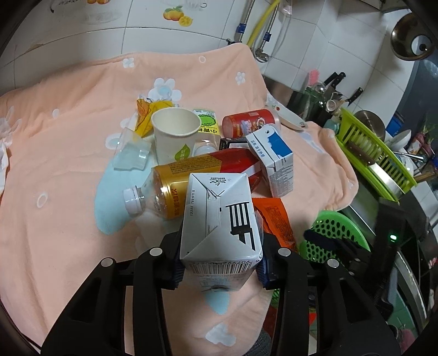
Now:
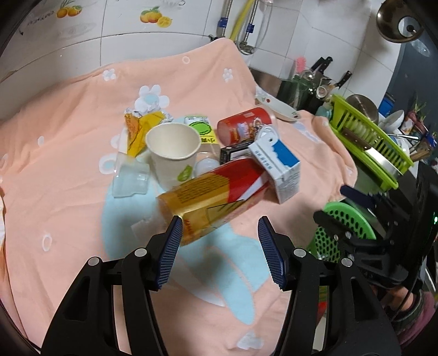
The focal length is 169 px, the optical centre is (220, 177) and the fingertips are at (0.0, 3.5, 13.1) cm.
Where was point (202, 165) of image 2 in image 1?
[201, 151]
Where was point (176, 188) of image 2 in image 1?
[171, 162]
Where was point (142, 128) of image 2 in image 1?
[151, 111]
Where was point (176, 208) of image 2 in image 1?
[167, 178]
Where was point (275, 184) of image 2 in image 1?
[267, 174]
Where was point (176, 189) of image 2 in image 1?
[171, 163]
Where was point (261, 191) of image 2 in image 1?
[254, 180]
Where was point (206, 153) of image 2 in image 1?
[207, 141]
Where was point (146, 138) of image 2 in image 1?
[152, 117]
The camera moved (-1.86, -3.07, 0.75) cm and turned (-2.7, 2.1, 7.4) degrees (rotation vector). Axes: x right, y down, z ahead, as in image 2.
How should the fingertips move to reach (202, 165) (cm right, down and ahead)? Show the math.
Match in image 1: (201, 151)
Lens distortion: small
Corrected for the turn = (201, 151) rotated by (2.7, -2.1, -7.4) degrees = (191, 146)
Parallax in y = 146 - 165 = -19 px
Pixels from centre = 146 - 177 = -31 px
Depth = (focal length * move down - pixels from centre * move ahead) / parallax = (169 * (-3.07) - (-31) * 0.75) / (-19) = (-518.83 - (-23.25)) / (-19) = -495.58 / (-19) = 26.1 cm
Right of the camera: about -2.7 cm
Down from the camera: about -1.7 cm
From the fingertips = (right, down, depth) - fingertips = (-2.7, -1.7, 26.1) - (0.0, 3.5, 13.1) = (-2.7, -5.2, 13.0) cm
Would the fingertips close on that exact spot? no
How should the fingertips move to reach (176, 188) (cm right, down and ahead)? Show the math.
Match in image 1: (171, 162)
Lens distortion: small
Corrected for the turn = (171, 162) rotated by (2.7, -2.1, -7.4) degrees = (162, 161)
Parallax in y = 161 - 188 = -27 px
Pixels from centre = 161 - 177 = -16 px
Depth = (focal length * move down - pixels from centre * move ahead) / parallax = (169 * (-3.07) - (-16) * 0.75) / (-27) = (-518.83 - (-12)) / (-27) = -506.83 / (-27) = 18.8 cm
Right of the camera = (x - centre x) * depth / focal length = (176 - 220) * 18.8 / 169 = -4.9 cm
Down from the camera = (y - centre y) * depth / focal length = (188 - 177) * 18.8 / 169 = 1.2 cm
From the fingertips = (right, down, depth) - fingertips = (-4.9, 1.2, 18.8) - (0.0, 3.5, 13.1) = (-4.9, -2.3, 5.7) cm
Would the fingertips close on that exact spot? no
